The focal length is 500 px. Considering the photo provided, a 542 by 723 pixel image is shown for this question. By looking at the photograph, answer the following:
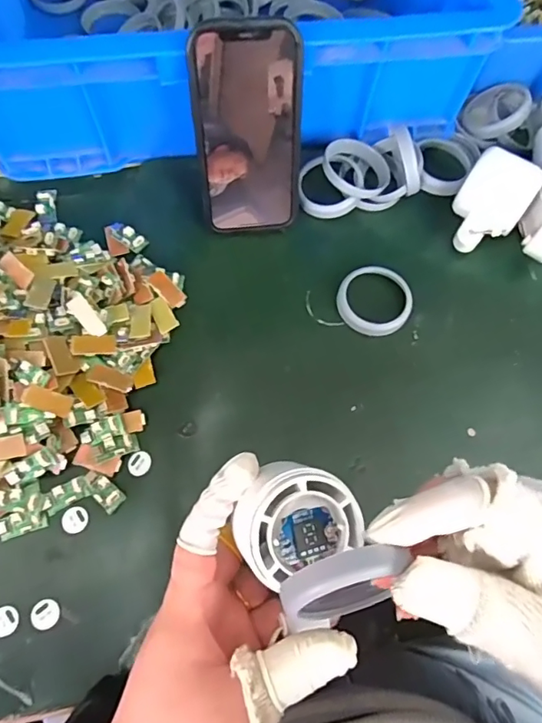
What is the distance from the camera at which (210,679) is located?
220 mm

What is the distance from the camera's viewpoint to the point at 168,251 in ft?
1.377

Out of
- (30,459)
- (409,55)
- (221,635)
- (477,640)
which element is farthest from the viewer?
(409,55)

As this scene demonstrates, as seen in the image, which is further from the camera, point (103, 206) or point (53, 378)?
point (103, 206)

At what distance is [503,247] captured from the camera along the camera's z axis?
426 millimetres

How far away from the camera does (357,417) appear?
373 mm

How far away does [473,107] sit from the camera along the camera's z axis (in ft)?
1.604

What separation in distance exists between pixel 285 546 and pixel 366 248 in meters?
0.288

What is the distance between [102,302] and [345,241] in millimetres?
211

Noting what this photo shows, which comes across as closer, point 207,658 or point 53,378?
point 207,658

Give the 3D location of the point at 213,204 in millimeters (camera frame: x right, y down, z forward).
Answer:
(-47, -128, 410)

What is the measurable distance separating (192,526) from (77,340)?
0.187m

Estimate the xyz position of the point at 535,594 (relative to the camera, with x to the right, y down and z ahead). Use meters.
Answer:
(0.103, 0.091, 0.196)

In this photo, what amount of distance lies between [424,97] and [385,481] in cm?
32.7

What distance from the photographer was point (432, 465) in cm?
36.0

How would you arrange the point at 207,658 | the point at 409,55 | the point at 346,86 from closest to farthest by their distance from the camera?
the point at 207,658 < the point at 409,55 < the point at 346,86

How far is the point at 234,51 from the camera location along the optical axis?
1.097 ft

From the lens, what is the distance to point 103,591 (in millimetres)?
322

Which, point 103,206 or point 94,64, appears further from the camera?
point 103,206

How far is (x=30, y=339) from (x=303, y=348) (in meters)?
0.202

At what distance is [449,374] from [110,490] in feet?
0.872

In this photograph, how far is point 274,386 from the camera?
38.2 cm

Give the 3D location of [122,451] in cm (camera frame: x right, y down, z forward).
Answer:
(-10.4, 6.3, 35.2)
